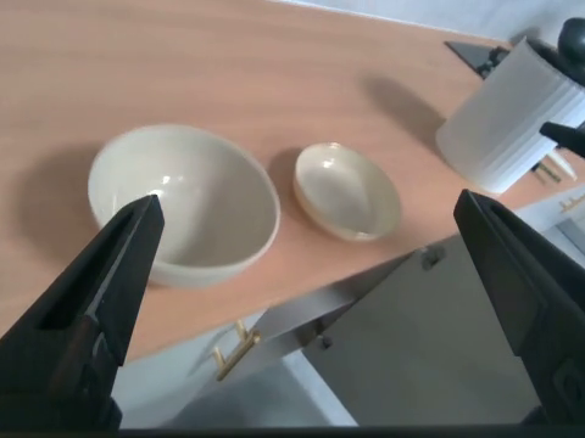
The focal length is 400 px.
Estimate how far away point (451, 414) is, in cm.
80.0
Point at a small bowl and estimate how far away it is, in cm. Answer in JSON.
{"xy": [346, 195], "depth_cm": 43.6}
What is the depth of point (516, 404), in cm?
68.7
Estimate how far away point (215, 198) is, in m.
0.35
